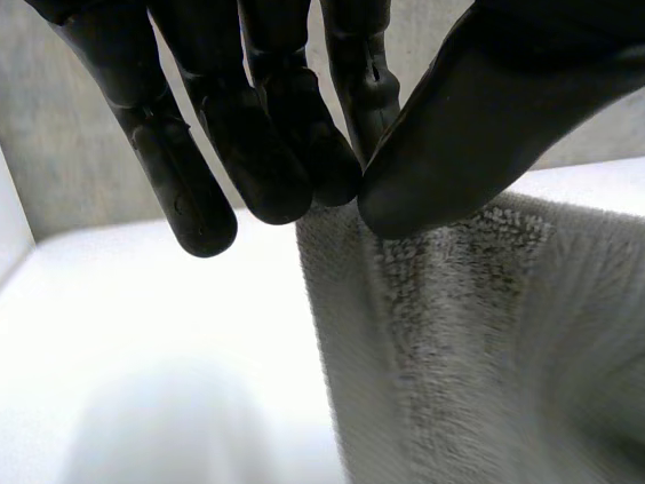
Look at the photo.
The camera depth at the surface at (4, 439) is 283mm.
The camera depth at the surface at (208, 324) is 386mm.
The camera depth at the surface at (615, 125) is 787mm.
The camera depth at the surface at (141, 426) is 285mm.
